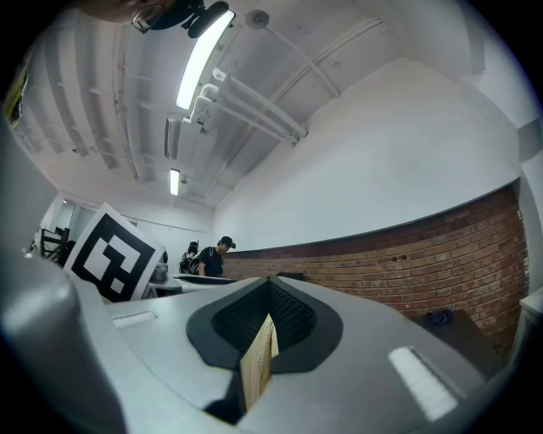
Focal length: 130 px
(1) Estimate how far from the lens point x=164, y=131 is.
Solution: Estimated at 5.8 ft.
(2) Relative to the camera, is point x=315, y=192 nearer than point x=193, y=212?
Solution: yes
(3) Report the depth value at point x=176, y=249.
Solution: The depth is 11.5 ft.
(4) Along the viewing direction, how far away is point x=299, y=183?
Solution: The camera is 4.9 ft from point x=299, y=183.
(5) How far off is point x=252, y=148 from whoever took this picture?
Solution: Depth: 7.1 ft.
